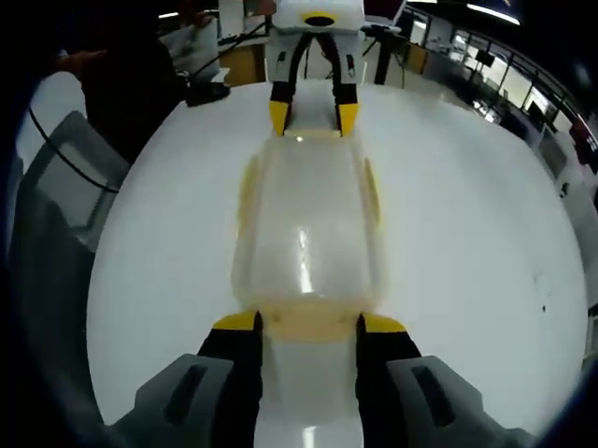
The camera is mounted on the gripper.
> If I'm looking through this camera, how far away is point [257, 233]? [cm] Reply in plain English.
The estimated depth of point [257, 233] from the camera is 15.4 cm.
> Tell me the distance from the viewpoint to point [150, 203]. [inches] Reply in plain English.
Relative to the camera, point [150, 203] sits at a depth of 6.8 in.
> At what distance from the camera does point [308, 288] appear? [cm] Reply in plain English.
Point [308, 288] sits 13.3 cm from the camera.
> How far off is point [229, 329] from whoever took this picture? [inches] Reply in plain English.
Looking through the camera, point [229, 329] is about 3.2 in away.
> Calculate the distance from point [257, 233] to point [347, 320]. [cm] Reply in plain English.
In the real scene, point [257, 233] and point [347, 320] are separated by 9.4 cm, point to point.
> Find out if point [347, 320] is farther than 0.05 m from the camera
yep
